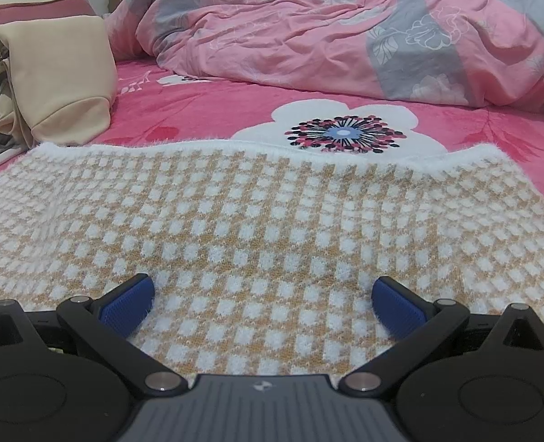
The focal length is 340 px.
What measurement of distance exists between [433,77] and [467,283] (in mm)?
433

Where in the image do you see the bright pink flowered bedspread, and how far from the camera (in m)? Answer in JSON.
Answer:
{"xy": [211, 105], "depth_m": 0.491}

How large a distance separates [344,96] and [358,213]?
38.4cm

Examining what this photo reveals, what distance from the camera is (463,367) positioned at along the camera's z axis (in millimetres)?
56

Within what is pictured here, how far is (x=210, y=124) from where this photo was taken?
1.430ft

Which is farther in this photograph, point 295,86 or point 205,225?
point 295,86

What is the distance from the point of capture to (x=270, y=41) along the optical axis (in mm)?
578

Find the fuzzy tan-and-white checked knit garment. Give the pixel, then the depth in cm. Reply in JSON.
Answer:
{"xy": [257, 214], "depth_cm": 16.1}

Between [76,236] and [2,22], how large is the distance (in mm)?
1354

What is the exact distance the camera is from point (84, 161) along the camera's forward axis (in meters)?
0.215

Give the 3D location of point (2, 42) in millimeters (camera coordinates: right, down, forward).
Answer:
(-426, -275, 350)

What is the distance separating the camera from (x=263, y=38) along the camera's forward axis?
1.964ft

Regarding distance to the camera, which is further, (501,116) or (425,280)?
(501,116)

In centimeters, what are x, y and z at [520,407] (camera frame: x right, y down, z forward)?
(4.5, 3.4, 4.2)

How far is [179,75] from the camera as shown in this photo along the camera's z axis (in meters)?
0.730

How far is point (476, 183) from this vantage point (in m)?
0.188

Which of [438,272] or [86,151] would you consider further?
[86,151]

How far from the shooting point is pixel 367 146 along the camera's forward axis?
34.5cm

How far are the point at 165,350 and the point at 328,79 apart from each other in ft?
1.605
